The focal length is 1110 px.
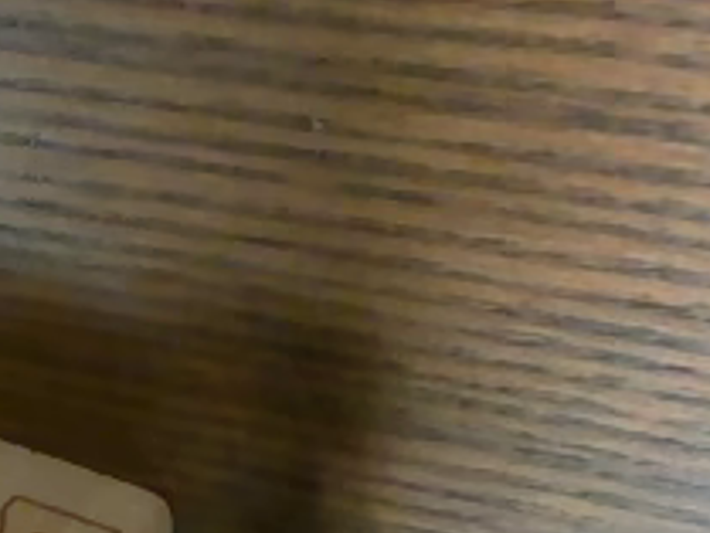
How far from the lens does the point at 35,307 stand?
0.297ft

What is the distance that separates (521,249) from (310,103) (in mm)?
18

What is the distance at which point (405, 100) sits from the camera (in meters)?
0.081

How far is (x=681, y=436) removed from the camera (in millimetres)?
86

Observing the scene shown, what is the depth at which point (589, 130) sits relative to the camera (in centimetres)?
8.0

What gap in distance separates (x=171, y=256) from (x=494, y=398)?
0.090 ft

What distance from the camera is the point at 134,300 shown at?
8.9 cm

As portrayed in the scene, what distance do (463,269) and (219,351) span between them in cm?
2.1

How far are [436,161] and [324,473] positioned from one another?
28mm

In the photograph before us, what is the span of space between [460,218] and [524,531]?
27 millimetres

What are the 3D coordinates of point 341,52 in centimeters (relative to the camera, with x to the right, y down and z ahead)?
(-0.1, -1.5, 8.0)

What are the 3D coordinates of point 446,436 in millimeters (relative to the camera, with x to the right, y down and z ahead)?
(7, 14, 89)

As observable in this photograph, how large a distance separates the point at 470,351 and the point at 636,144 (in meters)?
0.019

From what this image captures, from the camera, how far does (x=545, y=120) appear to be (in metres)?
0.080

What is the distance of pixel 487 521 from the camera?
91 mm

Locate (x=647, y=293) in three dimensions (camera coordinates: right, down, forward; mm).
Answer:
(20, 2, 83)

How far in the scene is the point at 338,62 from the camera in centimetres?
8.1

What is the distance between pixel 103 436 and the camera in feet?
0.308
